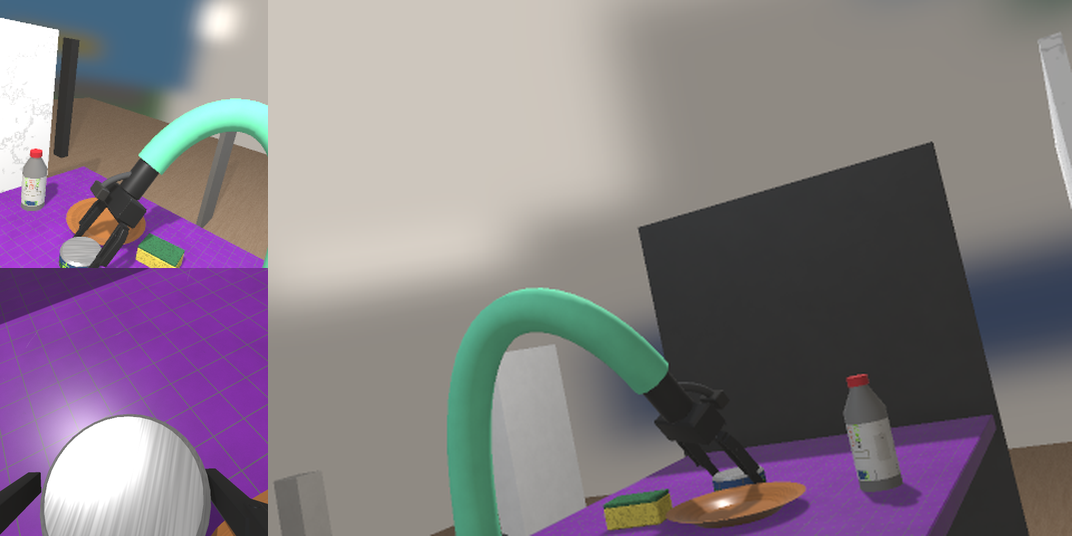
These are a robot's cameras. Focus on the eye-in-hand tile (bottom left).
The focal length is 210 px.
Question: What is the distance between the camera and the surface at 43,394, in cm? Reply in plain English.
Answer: Relative to the camera, the surface at 43,394 sits at a depth of 18.6 cm.

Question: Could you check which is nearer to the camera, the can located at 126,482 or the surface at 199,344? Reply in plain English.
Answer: From the camera's viewpoint, the closer of the can located at 126,482 and the surface at 199,344 is the can located at 126,482.

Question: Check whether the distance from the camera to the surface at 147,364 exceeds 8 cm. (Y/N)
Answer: Y.

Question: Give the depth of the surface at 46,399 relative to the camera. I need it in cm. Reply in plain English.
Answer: Seen from the camera, the surface at 46,399 lies at a depth of 18.3 cm.

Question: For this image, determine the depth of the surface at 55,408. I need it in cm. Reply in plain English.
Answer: The range from the camera to the surface at 55,408 is 17.7 cm.

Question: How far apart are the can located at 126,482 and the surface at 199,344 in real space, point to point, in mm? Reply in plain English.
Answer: From the can located at 126,482 to the surface at 199,344 it is 147 mm.

